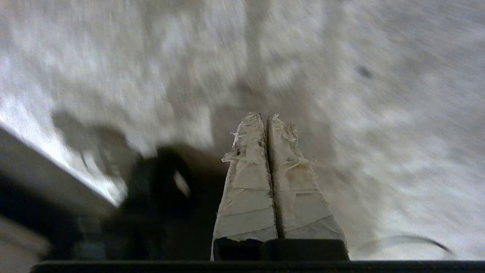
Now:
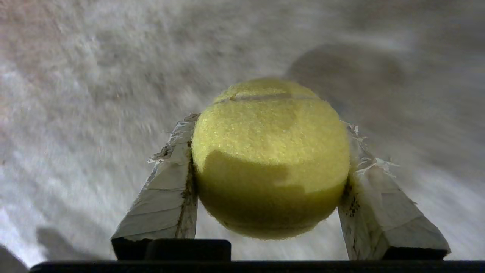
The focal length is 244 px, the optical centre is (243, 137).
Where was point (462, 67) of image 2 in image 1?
out of view
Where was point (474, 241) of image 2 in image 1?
[307, 16]
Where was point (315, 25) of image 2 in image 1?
out of view
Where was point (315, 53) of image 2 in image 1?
out of view
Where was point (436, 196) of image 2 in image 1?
out of view
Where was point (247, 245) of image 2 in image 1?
[193, 73]
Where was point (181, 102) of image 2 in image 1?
out of view
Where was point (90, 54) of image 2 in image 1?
out of view
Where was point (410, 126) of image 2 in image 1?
out of view
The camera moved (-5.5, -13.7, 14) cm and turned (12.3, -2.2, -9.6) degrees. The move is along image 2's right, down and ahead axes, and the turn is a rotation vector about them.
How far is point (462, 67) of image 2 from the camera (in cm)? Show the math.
In image 1: out of view, so can't triangulate
Depth ≈ 12.6 cm
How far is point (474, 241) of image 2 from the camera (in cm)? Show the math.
In image 1: (307, 16)
Lens distortion: small
Corrected for the turn = (307, 16) rotated by (-12.3, 2.2, 9.6) degrees = (326, 87)
Shift in y = 87 - 241 = -154 px
Pixels from centre = 87 - 137 = -50 px
Depth = (focal length × move down - pixels from centre × move ahead) / shift = (244 × (-13.7) - (-50) × 14) / (-154) = (-3342.8 - (-700)) / (-154) = -2642.8 / (-154) = 17.2 cm
